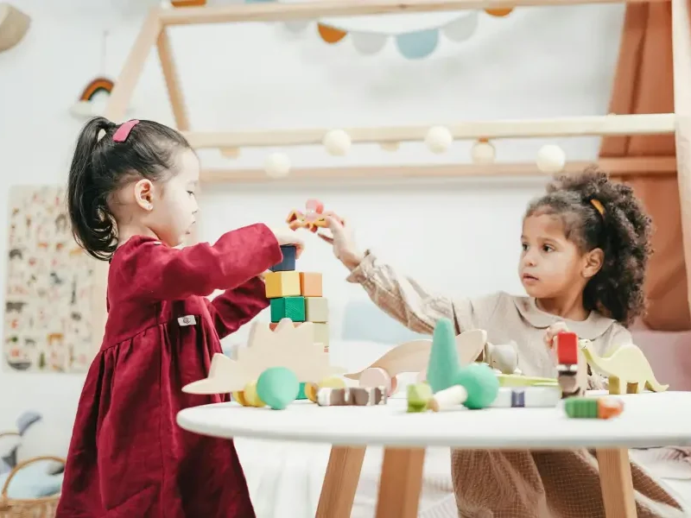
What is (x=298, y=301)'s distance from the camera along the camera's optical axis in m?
0.94

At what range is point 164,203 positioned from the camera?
38.7 inches

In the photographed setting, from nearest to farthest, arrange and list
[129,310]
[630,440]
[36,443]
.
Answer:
[630,440]
[129,310]
[36,443]

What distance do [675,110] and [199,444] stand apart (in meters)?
1.07

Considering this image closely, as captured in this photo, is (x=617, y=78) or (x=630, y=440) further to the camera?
(x=617, y=78)

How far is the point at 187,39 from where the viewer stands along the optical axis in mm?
2091

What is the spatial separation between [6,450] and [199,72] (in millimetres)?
1098

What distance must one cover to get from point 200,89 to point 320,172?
458 mm

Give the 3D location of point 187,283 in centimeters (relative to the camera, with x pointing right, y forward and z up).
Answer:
(-17, 85, -3)

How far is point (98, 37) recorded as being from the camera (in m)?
2.13

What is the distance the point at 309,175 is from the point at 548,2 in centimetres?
65

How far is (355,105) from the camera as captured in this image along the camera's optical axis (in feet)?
6.58

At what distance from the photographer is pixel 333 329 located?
6.32 feet

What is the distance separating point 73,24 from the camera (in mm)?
2150

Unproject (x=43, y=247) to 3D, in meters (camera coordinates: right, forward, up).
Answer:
(-0.81, 2.10, 0.03)

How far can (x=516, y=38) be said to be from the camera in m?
1.94

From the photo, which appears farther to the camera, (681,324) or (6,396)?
(6,396)

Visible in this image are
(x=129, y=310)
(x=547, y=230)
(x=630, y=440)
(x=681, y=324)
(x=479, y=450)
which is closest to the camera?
(x=630, y=440)

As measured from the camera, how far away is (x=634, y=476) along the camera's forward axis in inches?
46.8

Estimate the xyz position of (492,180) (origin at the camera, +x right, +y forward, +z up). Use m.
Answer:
(0.36, 1.90, 0.19)

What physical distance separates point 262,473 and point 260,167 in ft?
2.99

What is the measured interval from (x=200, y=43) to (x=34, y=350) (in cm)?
93
